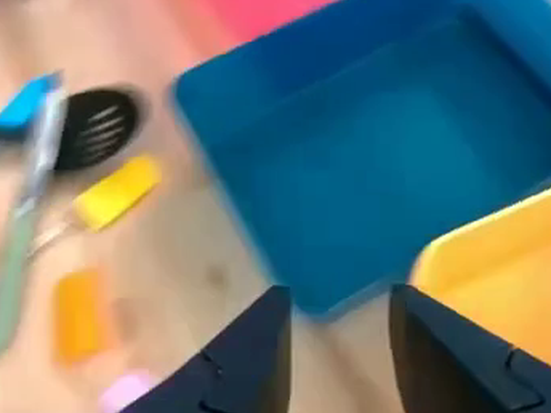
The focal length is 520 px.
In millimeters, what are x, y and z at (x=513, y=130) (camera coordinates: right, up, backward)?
(174, 56, -373)

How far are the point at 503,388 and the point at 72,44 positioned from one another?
1.573 feet

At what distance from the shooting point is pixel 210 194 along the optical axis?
1.256 ft

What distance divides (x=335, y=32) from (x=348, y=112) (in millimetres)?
59

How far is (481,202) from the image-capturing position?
1.155 feet

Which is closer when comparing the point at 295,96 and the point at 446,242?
the point at 446,242

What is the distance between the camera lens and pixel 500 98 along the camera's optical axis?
38.6 centimetres

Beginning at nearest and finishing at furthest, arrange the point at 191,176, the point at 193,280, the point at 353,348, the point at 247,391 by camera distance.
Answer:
the point at 247,391 < the point at 353,348 < the point at 193,280 < the point at 191,176

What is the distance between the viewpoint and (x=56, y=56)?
46.0 cm

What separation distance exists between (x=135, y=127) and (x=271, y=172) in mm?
106

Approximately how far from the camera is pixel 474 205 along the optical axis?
1.153 feet

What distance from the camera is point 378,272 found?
0.341 m

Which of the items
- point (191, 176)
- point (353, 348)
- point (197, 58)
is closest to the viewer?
point (353, 348)

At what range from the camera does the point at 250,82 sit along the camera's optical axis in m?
0.373

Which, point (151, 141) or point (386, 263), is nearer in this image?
point (386, 263)

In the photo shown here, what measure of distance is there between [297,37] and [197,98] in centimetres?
8.0

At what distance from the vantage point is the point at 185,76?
35.0 centimetres

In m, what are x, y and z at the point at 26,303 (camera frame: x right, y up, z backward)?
(-0.170, -0.066, -0.362)

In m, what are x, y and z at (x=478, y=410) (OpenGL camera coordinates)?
(0.026, -0.027, -0.066)

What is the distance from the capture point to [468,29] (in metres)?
0.413

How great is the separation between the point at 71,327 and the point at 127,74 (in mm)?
213

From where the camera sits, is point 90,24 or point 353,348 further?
point 90,24

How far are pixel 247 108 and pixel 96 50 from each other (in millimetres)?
163
